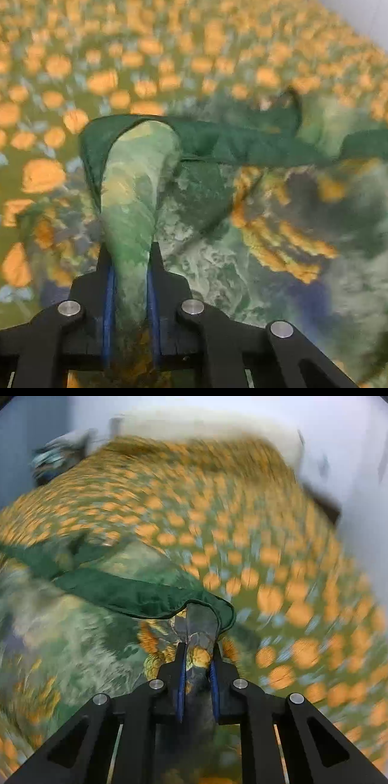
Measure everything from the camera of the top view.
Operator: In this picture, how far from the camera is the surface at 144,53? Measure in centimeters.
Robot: 47.5 centimetres
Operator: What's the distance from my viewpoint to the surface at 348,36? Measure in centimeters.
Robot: 72.5 centimetres
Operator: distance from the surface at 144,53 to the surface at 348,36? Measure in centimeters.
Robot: 69.2 centimetres
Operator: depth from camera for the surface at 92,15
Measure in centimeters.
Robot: 55.9 centimetres
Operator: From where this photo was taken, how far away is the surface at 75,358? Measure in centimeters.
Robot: 6.2 centimetres
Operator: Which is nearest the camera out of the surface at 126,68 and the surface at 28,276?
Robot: the surface at 28,276
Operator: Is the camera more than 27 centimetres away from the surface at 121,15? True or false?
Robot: true
